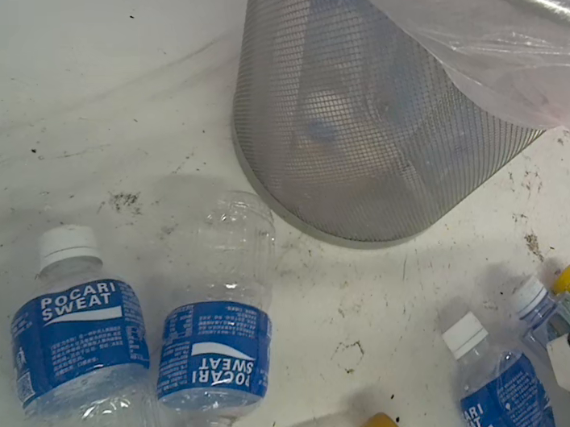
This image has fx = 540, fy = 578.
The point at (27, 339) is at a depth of 33.0 cm.
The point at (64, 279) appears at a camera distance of 35.2 cm.
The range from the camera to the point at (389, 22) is 23.9 cm.
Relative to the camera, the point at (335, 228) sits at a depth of 42.2 cm.
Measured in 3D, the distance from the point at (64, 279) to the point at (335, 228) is 17.7 cm.
